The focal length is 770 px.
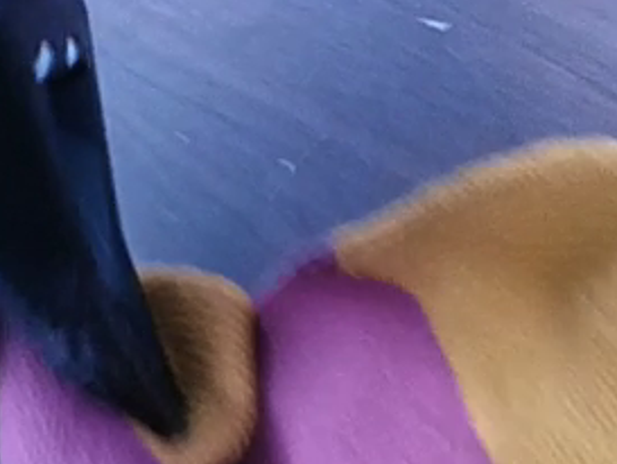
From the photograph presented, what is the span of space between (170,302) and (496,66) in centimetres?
8.0

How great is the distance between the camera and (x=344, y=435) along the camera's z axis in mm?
113

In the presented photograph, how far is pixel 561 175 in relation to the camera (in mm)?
104

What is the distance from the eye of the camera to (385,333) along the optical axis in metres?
0.12

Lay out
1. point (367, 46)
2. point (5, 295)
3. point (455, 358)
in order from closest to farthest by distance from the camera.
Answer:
point (5, 295)
point (455, 358)
point (367, 46)

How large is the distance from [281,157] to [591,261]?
7.9cm

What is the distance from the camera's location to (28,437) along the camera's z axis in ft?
0.32

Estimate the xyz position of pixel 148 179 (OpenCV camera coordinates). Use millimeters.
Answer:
(-39, -13, 183)

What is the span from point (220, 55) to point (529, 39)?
0.270 feet

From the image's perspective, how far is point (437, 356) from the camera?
0.12 m

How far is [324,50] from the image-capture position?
7.03 inches

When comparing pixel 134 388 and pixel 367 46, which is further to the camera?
pixel 367 46

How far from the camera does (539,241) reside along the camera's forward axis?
0.354ft

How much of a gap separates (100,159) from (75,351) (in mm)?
38

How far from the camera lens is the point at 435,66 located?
6.27 inches

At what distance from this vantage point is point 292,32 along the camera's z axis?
0.19 meters

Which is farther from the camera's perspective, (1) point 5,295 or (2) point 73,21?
(2) point 73,21

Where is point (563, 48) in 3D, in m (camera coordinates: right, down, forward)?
(0.052, -0.037, 0.146)

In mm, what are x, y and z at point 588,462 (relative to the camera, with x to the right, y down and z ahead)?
(38, 30, 95)

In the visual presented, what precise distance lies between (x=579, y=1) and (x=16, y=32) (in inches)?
4.64

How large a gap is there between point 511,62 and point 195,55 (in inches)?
3.51

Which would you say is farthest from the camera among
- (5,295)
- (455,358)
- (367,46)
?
(367,46)

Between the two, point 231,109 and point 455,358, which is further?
point 231,109
